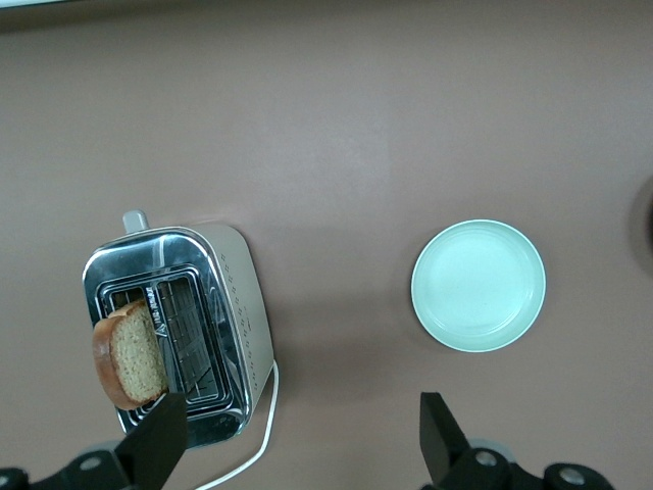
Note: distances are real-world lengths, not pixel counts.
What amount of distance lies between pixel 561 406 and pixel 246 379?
0.51 meters

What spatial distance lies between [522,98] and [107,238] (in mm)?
660

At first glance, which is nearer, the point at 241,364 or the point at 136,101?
the point at 241,364

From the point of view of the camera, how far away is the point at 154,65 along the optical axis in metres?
0.58

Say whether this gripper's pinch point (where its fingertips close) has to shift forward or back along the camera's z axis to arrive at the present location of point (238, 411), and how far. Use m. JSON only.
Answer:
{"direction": "forward", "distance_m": 0.275}

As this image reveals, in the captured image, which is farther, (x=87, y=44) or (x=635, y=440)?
(x=635, y=440)

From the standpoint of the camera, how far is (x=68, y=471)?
0.331 feet

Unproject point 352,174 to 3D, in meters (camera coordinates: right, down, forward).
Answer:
(0.034, -0.113, 0.592)

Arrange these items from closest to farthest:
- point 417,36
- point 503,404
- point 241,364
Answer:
1. point 241,364
2. point 417,36
3. point 503,404

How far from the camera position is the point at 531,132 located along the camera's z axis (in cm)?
58.2

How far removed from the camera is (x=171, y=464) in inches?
5.29

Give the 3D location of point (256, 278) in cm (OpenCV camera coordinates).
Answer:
(-10.9, 4.3, 58.8)

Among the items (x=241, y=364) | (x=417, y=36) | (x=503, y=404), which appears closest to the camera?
(x=241, y=364)

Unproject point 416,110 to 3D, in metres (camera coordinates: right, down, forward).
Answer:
(0.128, -0.205, 0.581)

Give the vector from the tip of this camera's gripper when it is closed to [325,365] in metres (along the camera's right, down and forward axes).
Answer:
(0.004, 0.120, 0.456)

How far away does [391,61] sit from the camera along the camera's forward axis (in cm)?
57.5

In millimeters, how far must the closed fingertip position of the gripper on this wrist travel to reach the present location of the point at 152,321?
321

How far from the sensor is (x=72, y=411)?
632 mm

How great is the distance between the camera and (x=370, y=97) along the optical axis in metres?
0.58

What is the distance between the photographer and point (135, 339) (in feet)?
1.38

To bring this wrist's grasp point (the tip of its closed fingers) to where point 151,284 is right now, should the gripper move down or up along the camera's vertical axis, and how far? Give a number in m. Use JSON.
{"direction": "up", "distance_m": 0.025}

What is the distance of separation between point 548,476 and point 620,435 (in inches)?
27.90

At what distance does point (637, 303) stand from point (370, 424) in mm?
453

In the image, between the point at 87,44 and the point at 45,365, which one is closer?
the point at 87,44

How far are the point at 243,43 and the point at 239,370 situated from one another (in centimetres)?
45.7

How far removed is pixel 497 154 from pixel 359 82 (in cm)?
23.1

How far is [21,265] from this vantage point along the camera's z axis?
610 mm
